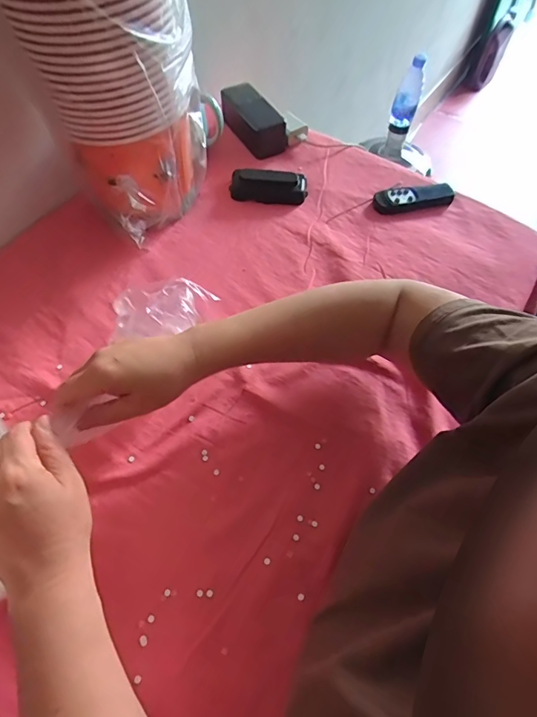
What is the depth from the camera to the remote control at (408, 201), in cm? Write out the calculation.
Edge pixels: (372, 203), (454, 193)
Actual size across the line of sight ≈ 11.7 cm
Size in pixels = √((454 − 372)² + (203 − 193)²) = 83 px
Focal length ≈ 410 px
Distance from the camera = focal length × actual size ÷ size in pixels = 410 × 11.7 ÷ 83 = 57.8 cm
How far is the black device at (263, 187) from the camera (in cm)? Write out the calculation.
Edge pixels: (229, 186), (307, 191)
Actual size across the line of sight ≈ 11.0 cm
Size in pixels = √((307 − 229)² + (191 − 186)²) = 78 px
Distance from the camera = focal length × actual size ÷ size in pixels = 410 × 11.0 ÷ 78 = 57.8 cm
